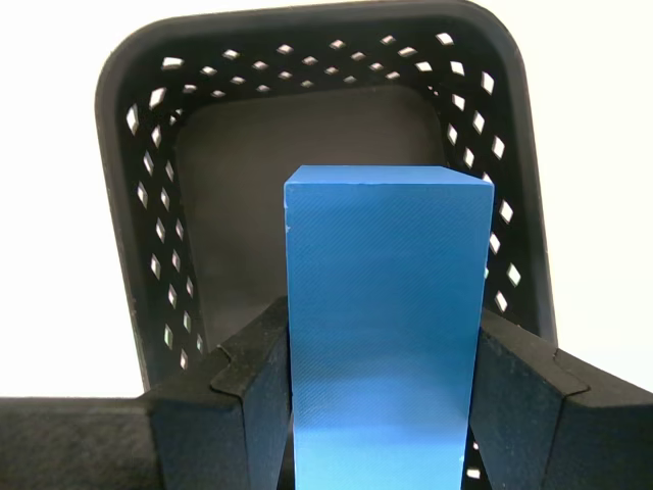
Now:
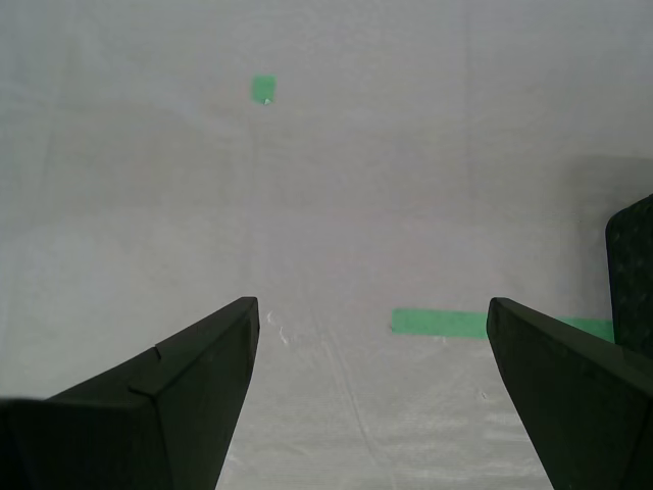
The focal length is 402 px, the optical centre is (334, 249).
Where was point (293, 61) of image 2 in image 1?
out of view
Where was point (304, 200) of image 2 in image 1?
out of view
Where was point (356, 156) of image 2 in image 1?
out of view
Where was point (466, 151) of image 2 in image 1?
out of view
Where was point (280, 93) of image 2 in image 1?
out of view
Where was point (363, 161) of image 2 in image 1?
out of view
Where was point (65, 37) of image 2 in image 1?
out of view
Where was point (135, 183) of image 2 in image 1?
out of view
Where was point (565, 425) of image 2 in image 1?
on the gripper
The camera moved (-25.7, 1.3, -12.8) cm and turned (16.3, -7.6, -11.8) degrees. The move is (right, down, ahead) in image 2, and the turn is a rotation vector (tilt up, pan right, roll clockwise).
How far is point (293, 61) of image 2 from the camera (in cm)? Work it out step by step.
In image 1: out of view, so can't triangulate
Estimated depth ≈ 33.9 cm
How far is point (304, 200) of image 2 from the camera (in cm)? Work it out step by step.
In image 1: out of view, so can't triangulate
Estimated depth ≈ 31.4 cm
